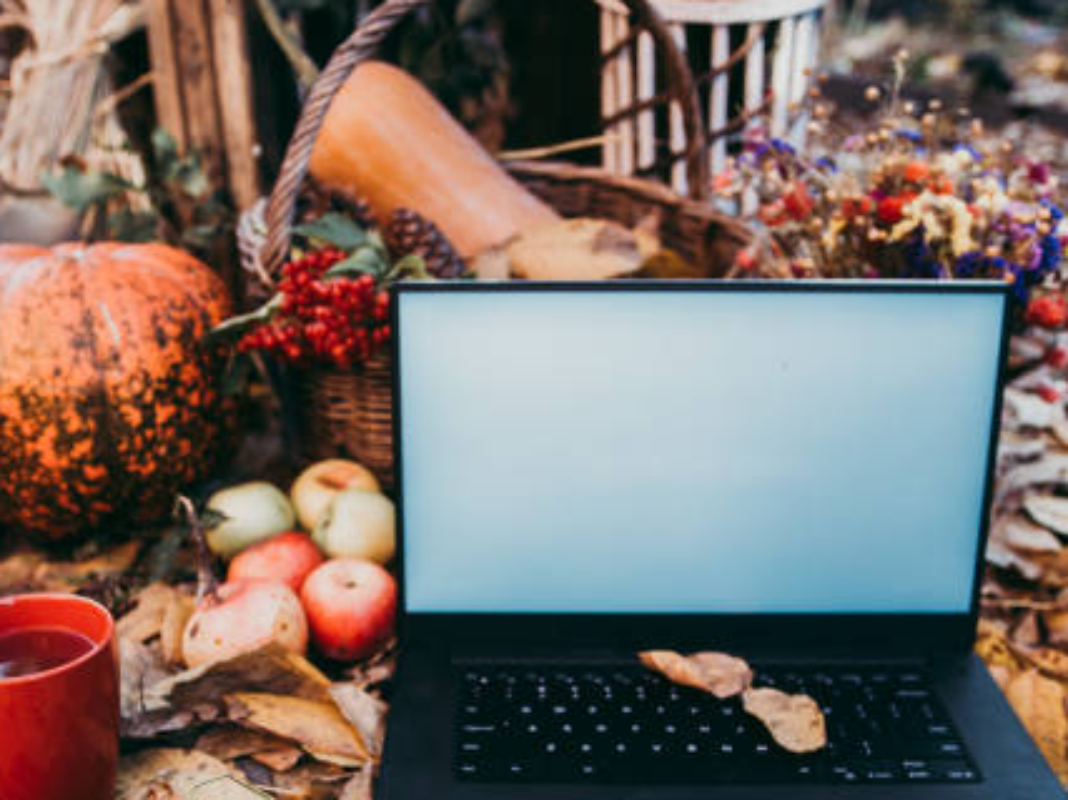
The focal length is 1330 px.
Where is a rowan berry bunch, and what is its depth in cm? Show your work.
Position in the image: (324, 314)
Edges: (236, 344), (389, 297)
Size in pixels = sqrt((389 - 236)^2 + (344 - 297)^2) = 160 px
Real size: about 10.2 cm
Depth = focal length * real size / size in pixels = 1330 * 10.2 / 160 = 84.8 cm
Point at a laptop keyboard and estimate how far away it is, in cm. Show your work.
Position in the image: (695, 731)
Edges: (460, 726), (956, 736)
Size in pixels = sqrt((956 - 460)^2 + (736 - 726)^2) = 496 px
Real size: about 25.2 cm
Depth = focal length * real size / size in pixels = 1330 * 25.2 / 496 = 67.6 cm
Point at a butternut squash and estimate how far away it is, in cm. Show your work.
Position in the image: (419, 161)
Edges: (332, 104), (522, 229)
Size in pixels = sqrt((522 - 332)^2 + (229 - 104)^2) = 227 px
Real size: about 17.8 cm
Depth = focal length * real size / size in pixels = 1330 * 17.8 / 227 = 104.3 cm
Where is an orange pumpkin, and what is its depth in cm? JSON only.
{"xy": [71, 379], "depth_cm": 87.1}
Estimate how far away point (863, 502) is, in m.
0.718
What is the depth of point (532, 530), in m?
0.728
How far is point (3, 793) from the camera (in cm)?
62.7
